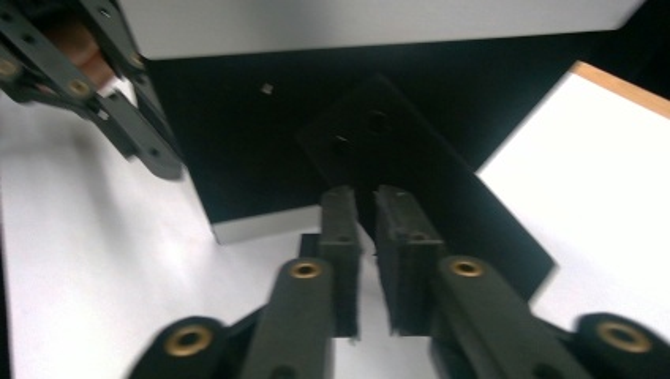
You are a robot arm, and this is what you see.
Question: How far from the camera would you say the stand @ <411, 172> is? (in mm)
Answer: 101 mm.

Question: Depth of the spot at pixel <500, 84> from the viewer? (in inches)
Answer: 5.6 in.

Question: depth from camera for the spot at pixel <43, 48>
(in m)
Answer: 0.130 m.

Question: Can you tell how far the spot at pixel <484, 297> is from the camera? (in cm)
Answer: 6.3 cm.

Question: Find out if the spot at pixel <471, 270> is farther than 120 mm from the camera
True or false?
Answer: False.

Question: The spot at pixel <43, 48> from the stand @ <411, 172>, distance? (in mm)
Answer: 145 mm.

